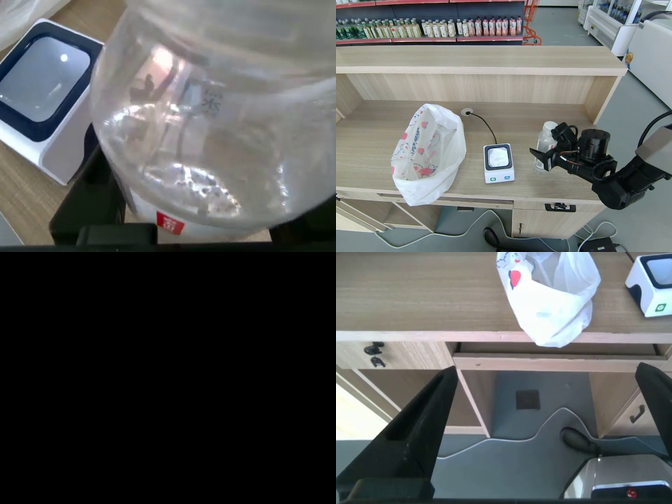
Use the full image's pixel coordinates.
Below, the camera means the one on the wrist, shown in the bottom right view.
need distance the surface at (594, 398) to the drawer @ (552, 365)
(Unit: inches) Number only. 24.8
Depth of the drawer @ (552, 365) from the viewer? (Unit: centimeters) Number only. 53.8
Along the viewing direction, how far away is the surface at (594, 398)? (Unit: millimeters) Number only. 1067
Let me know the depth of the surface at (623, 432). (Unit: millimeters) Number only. 905
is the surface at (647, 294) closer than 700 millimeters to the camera Yes.
